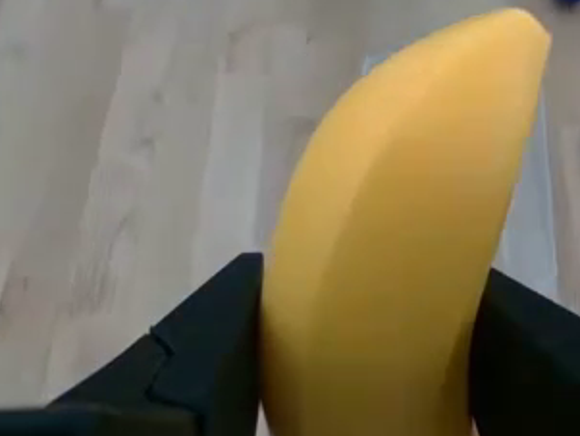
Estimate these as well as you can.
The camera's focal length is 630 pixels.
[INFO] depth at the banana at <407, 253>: 8 cm
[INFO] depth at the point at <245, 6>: 62 cm
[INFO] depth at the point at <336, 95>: 56 cm
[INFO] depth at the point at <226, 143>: 54 cm
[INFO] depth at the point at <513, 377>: 8 cm
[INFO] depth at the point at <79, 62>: 58 cm
